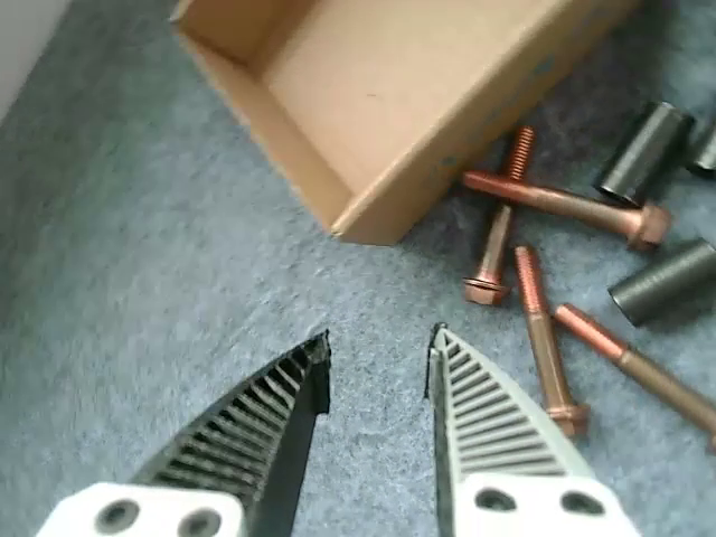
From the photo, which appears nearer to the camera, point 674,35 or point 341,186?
point 674,35

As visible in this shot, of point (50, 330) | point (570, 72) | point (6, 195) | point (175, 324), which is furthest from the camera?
point (6, 195)

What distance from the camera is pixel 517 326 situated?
0.206 metres

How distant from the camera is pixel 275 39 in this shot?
27.1 centimetres

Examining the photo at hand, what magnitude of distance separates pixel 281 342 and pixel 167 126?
6.23 inches

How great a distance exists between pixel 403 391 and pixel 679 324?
0.113 metres

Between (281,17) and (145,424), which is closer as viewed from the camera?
(281,17)

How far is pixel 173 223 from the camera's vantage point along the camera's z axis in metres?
0.313

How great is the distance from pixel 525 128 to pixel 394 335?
0.345 feet

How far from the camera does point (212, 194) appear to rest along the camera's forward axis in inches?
11.67

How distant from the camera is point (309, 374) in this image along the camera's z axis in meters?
0.115

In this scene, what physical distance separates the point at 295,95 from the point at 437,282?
124 millimetres

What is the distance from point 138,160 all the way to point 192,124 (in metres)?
0.053

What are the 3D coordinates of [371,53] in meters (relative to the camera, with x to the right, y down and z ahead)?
(0.007, -0.102, 0.241)

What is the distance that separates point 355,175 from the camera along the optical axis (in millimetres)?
243

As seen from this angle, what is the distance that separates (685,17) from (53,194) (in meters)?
0.401

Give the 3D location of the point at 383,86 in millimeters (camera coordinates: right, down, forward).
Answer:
(12, -85, 237)

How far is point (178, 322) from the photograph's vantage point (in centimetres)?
31.0

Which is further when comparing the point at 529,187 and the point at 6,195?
the point at 6,195

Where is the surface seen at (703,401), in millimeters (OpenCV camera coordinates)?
(115, 44, 169)

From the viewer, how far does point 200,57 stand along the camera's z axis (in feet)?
0.768

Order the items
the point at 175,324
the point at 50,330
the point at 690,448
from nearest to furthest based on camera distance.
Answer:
the point at 690,448 < the point at 175,324 < the point at 50,330

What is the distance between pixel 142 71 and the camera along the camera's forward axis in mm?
330
